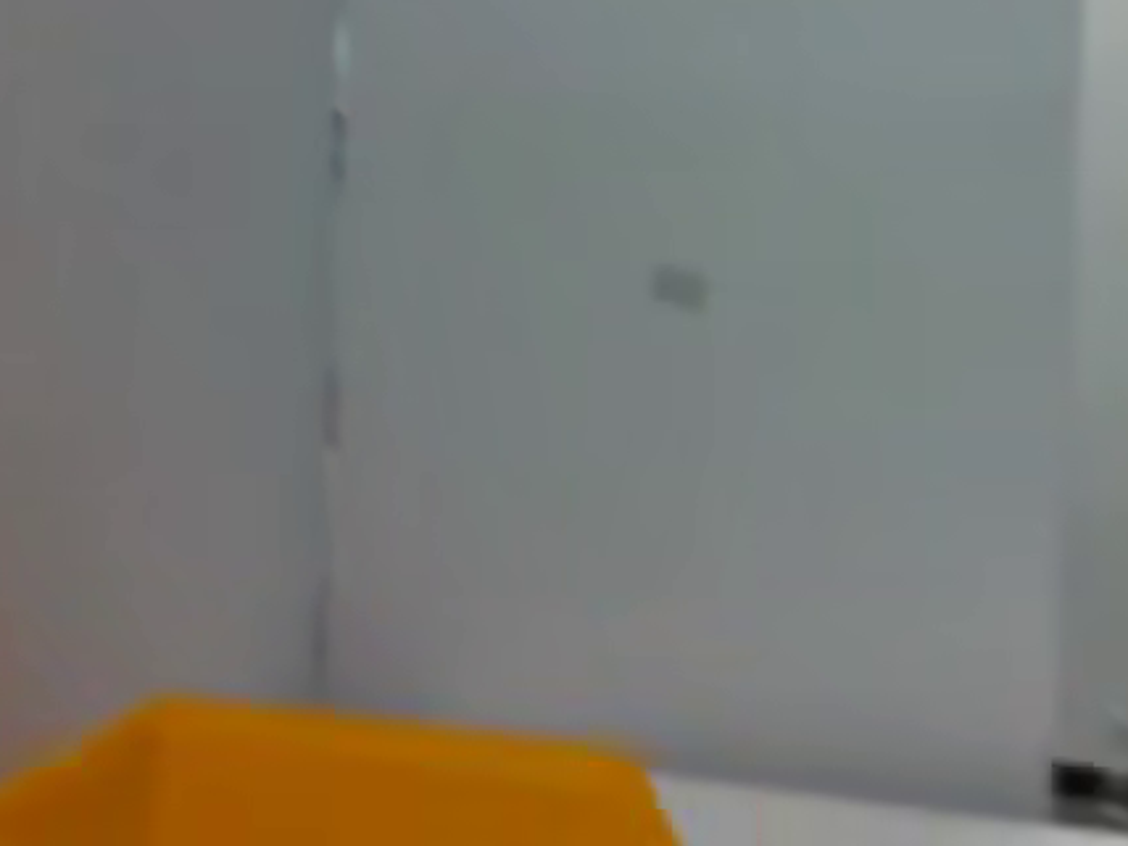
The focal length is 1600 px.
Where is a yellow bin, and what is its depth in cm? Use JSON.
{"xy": [185, 773], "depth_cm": 57.8}
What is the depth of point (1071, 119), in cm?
80.3
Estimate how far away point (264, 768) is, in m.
0.57
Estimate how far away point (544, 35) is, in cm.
87.0
